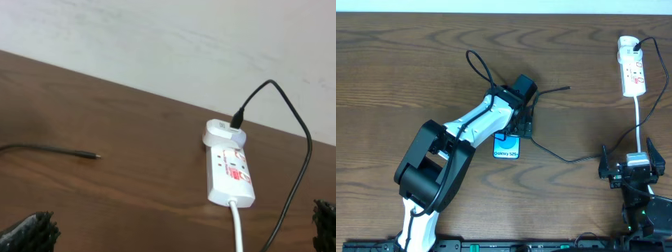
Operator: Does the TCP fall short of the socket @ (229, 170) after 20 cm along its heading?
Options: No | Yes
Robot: Yes
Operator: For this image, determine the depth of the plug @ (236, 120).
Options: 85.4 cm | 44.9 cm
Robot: 44.9 cm
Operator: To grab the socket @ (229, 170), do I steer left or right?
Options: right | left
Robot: right
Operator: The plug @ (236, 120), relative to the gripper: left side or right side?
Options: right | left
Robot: right
